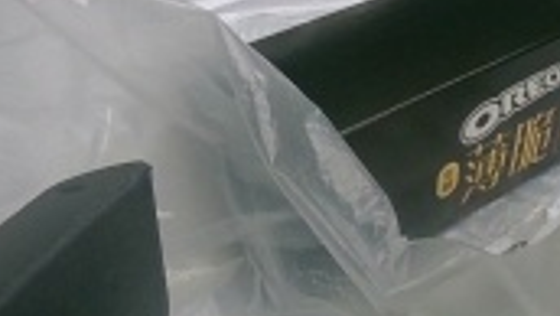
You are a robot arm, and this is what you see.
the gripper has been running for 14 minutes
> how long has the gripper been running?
14 minutes
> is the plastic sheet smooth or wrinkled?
it's wrinkled, with folds and creases running through it.
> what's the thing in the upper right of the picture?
it's a black oreo box with white and gold writing on it.
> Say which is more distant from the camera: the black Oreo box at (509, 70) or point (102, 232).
The black Oreo box at (509, 70).
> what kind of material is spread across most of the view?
clear crinkly plastic
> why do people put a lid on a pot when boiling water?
it keeps the heat in so the water boils faster.
